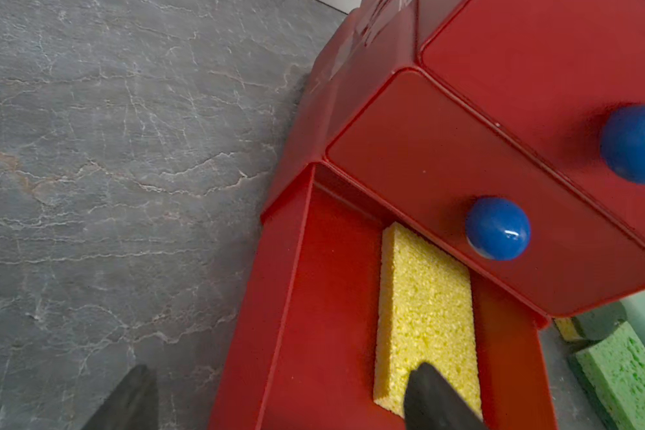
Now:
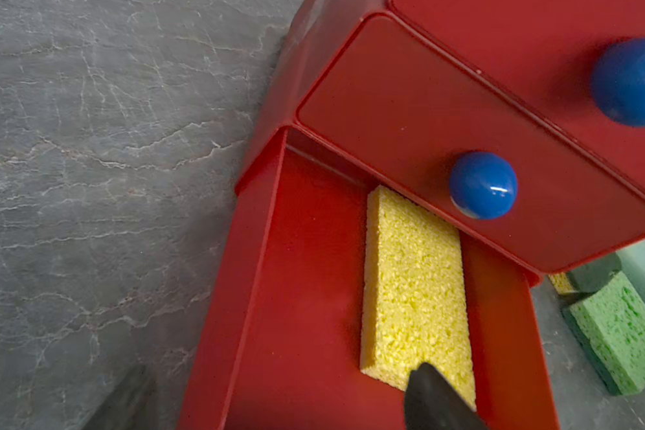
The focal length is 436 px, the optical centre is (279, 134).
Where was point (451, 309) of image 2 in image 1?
[461, 347]
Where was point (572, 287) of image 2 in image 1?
[578, 335]
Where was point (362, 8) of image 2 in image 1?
[393, 61]
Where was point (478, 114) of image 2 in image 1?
[495, 162]
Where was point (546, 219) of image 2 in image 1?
[556, 264]
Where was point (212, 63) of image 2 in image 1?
[241, 97]
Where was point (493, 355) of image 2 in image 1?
[501, 394]
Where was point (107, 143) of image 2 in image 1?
[146, 168]
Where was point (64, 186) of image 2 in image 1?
[107, 205]
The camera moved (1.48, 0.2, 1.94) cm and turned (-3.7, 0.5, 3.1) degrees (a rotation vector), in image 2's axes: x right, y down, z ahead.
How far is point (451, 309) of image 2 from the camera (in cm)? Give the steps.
Same point in image 1: (461, 347)
Lens distortion: small, but non-square pixels can throw off triangulation
Depth ≈ 29.0 cm
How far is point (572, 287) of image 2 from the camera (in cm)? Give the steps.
Same point in image 1: (578, 335)
Lens distortion: small, but non-square pixels can throw off triangulation
Depth ≈ 39.7 cm
